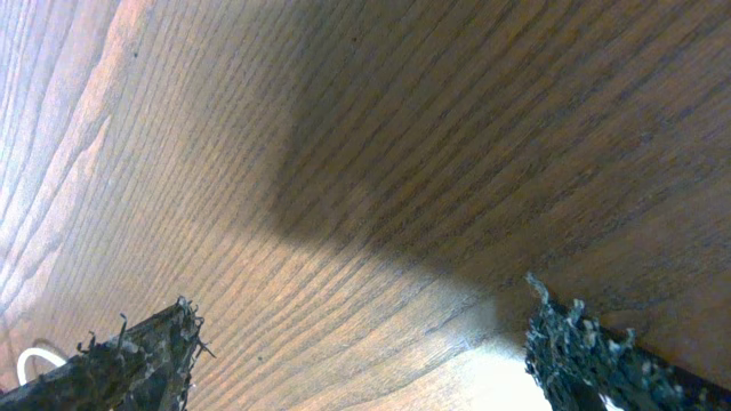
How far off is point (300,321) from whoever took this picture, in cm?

Close to 13.7 centimeters.

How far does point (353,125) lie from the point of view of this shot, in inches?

Looks like 4.4 inches.

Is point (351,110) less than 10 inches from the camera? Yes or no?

yes

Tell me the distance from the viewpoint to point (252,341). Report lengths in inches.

Looks like 6.0 inches.

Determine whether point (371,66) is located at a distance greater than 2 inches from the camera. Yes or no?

yes

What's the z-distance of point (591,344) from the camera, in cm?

Approximately 8.0 centimeters.

